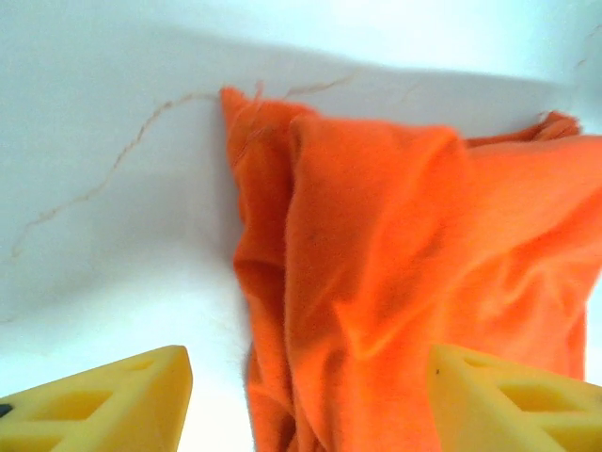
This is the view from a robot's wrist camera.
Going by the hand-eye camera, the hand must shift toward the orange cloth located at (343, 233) up.
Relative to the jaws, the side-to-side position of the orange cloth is 0.4 inches to the right.
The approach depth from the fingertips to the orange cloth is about 0.8 inches.
